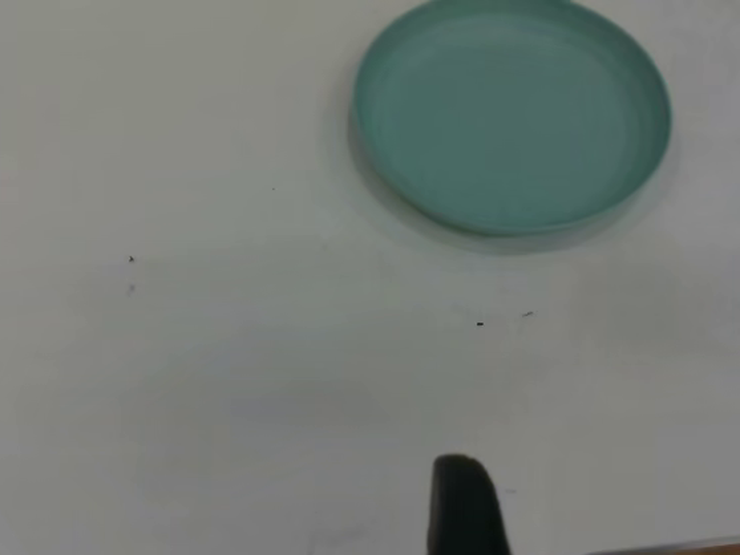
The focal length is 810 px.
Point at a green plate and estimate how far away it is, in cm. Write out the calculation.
Pixel: (514, 116)
Endpoints: (354, 117), (670, 117)
Size in the image = 670 - 354 = 316 px
Actual size: about 19.6 cm
Depth = focal length * actual size / size in the image = 810 * 19.6 / 316 = 50.2 cm
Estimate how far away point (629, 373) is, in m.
0.453
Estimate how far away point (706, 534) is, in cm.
12.7
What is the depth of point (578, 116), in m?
0.530
